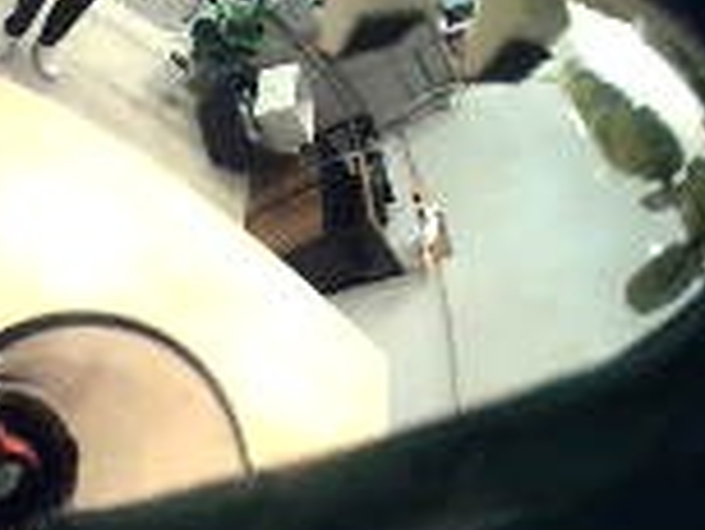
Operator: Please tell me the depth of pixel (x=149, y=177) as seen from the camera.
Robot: 44.3 centimetres
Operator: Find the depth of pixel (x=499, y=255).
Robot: 171.6 centimetres
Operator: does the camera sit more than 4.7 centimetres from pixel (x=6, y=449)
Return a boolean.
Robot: true
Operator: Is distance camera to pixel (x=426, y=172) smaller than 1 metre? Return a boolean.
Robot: false
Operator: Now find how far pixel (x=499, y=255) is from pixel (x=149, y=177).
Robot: 159.0 centimetres
